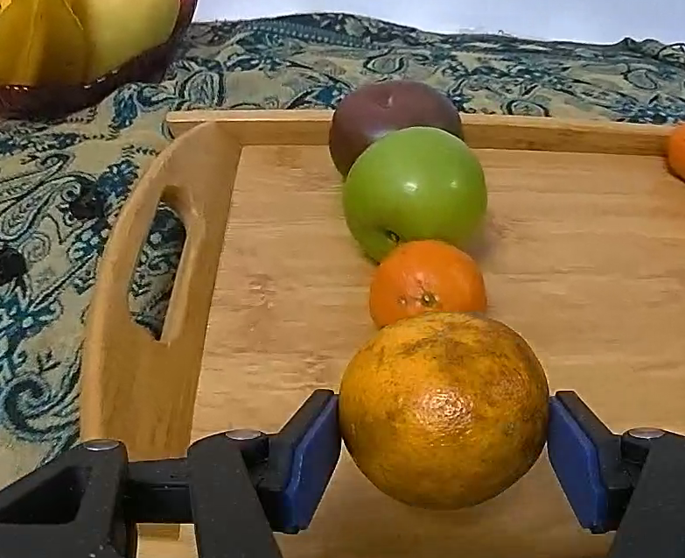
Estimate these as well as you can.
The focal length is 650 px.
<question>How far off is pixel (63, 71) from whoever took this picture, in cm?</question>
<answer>I'd estimate 40.9 centimeters.</answer>
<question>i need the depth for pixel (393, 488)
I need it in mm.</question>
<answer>Close to 135 millimeters.</answer>
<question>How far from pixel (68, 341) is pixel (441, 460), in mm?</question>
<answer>The distance is about 179 millimeters.</answer>
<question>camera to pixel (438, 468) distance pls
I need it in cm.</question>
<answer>The camera is 12.8 centimeters from pixel (438, 468).</answer>
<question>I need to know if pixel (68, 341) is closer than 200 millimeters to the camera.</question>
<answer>No.</answer>
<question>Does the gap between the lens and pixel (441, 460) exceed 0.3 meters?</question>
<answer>No.</answer>
